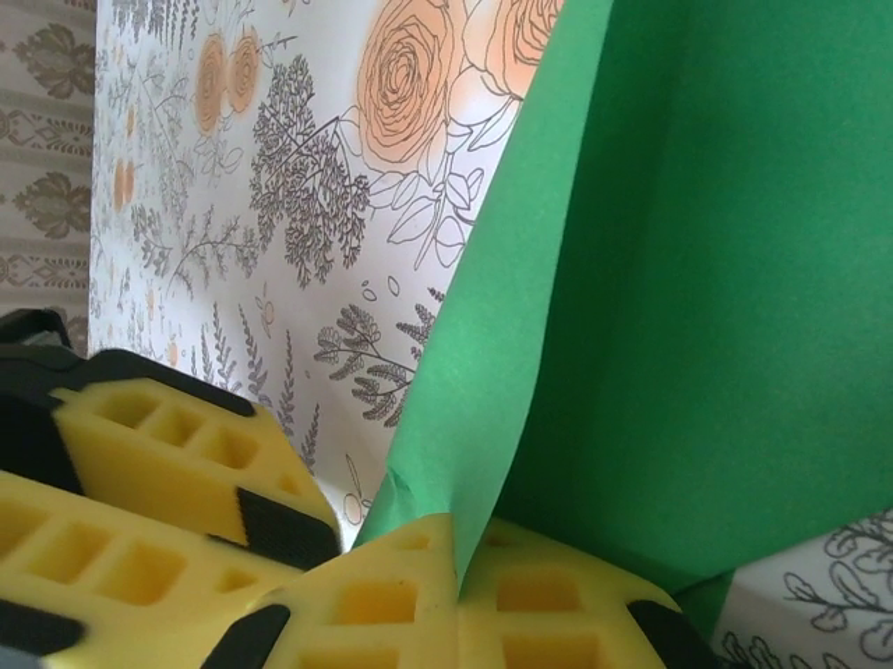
How far do I need to slide sideways to line up with the green paper located at [708, 428] in millimetres? No need to be exact. Number only. Count left as positive. -31
What's the tool-frame vertical offset between the gripper's line and the green paper located at [708, 428] in millimetres? No need to be exact. Number only. Count down as positive. -33
